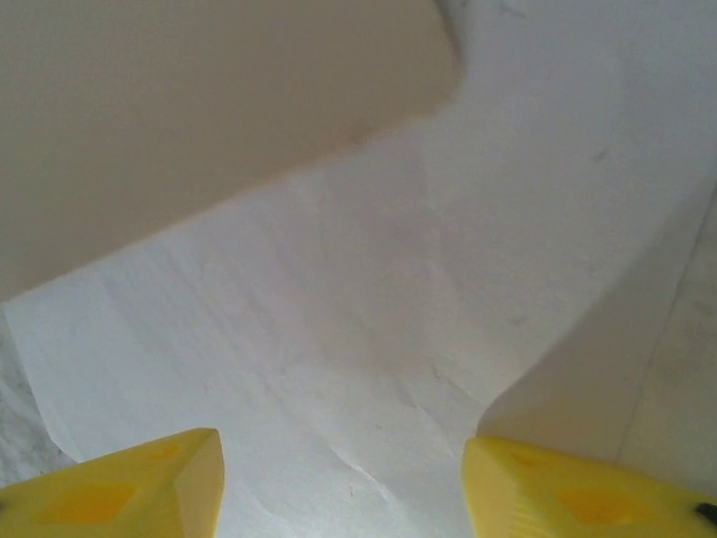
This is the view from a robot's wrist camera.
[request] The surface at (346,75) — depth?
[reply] Roughly 74 mm from the viewpoint.
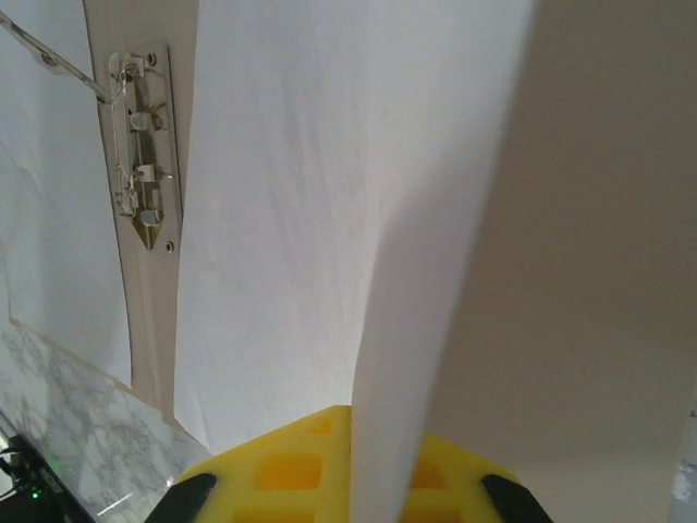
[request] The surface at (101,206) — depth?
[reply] Roughly 257 mm from the viewpoint.
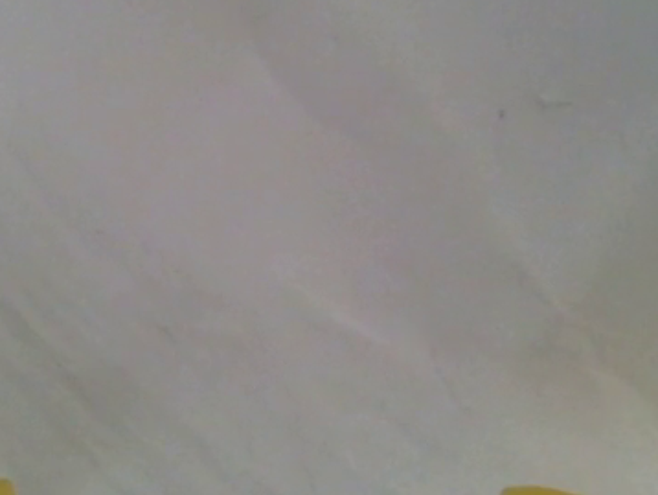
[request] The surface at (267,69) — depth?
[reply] Roughly 106 mm from the viewpoint.
